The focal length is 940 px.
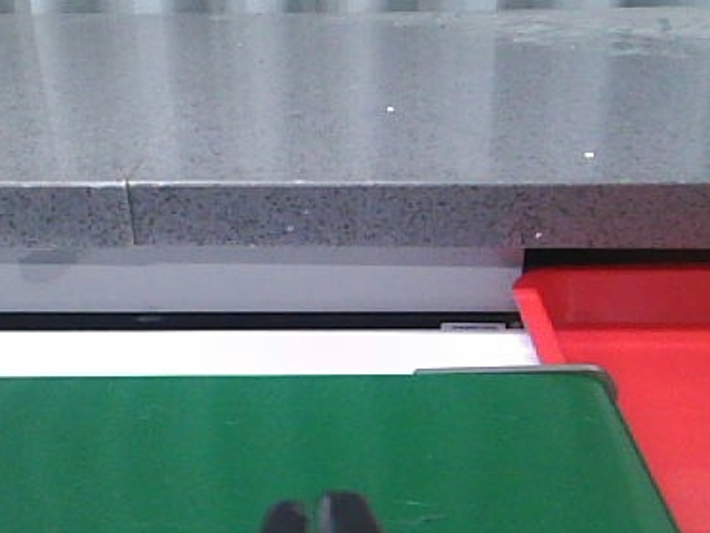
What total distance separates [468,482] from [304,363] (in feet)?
0.738

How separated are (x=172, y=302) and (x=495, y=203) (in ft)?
0.663

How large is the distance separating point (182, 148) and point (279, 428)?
271 mm

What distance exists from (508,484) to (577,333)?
0.254 meters

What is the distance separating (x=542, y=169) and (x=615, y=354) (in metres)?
0.110

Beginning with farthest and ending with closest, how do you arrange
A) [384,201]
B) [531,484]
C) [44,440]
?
[384,201]
[44,440]
[531,484]

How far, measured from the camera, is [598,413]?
351 millimetres

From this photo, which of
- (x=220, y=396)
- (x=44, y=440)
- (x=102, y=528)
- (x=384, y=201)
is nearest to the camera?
(x=102, y=528)

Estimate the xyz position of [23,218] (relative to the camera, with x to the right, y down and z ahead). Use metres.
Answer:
(-0.185, -0.027, 0.521)

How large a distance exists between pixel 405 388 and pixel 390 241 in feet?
0.564

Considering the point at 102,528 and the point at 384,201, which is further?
the point at 384,201

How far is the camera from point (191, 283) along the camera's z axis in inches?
22.11

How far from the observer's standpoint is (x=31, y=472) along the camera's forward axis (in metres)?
0.316

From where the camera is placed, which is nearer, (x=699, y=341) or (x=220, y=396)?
(x=220, y=396)

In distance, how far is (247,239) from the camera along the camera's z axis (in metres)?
0.527

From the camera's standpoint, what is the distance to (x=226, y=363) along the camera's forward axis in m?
0.526

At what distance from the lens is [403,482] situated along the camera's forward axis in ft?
1.023

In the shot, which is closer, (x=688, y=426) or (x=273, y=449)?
(x=273, y=449)

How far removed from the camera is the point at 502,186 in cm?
51.0

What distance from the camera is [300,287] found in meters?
0.562

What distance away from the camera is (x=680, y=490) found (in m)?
0.413

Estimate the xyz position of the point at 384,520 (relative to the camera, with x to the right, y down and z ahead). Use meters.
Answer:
(0.009, 0.080, 0.294)

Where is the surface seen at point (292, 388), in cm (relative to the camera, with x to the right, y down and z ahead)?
(-2.4, 4.8, 36.5)
